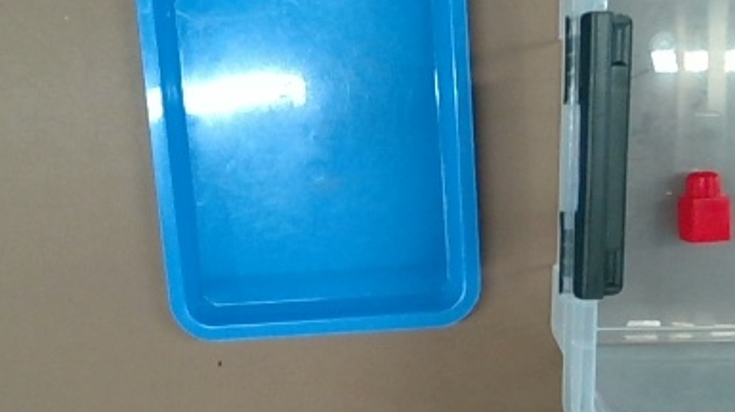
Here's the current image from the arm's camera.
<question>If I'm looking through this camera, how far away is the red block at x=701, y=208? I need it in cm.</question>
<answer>59.9cm</answer>
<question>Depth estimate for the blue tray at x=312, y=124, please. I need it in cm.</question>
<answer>63.0cm</answer>
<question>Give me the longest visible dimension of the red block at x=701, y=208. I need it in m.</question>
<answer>0.058m</answer>
